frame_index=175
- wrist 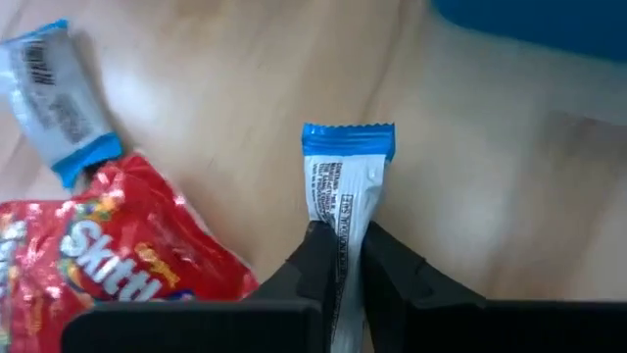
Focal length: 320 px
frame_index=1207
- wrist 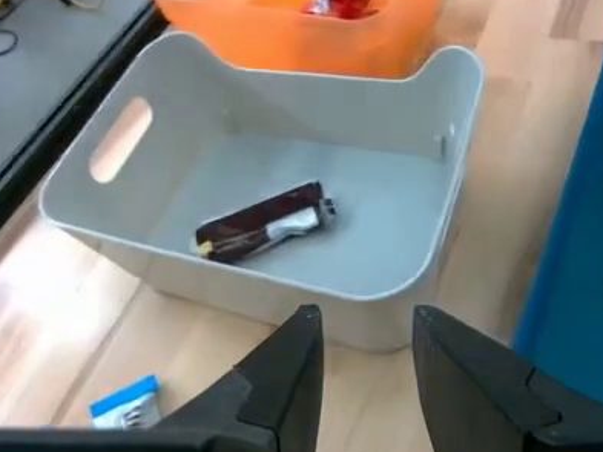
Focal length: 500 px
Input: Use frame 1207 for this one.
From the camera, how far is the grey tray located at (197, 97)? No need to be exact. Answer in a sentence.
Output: The grey tray located at (197, 97) has a depth from the camera of 32 cm.
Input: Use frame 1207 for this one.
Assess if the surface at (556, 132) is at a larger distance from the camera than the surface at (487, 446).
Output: Yes.
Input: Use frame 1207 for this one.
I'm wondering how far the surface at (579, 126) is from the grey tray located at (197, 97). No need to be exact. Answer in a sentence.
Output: The actual distance between the grey tray located at (197, 97) and the surface at (579, 126) is close to 23 cm.
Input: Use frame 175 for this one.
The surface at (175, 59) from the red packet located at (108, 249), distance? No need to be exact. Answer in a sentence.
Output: From the surface at (175, 59) to the red packet located at (108, 249) it is 9 cm.
